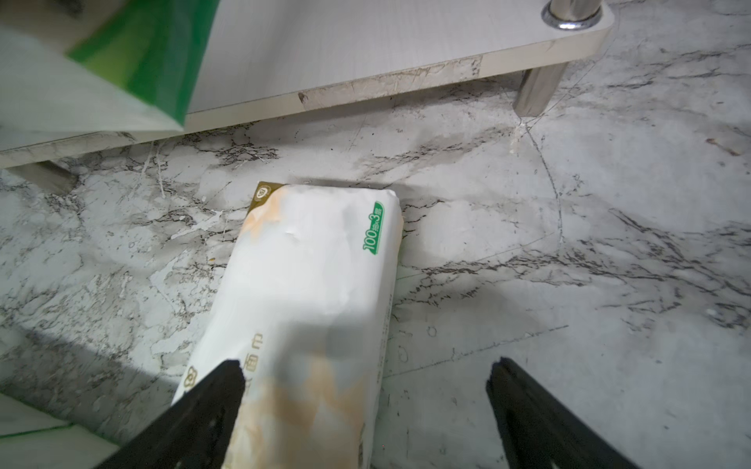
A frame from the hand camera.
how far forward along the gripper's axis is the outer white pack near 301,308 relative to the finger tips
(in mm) 31 mm
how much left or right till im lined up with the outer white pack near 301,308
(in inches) 1.2 in left
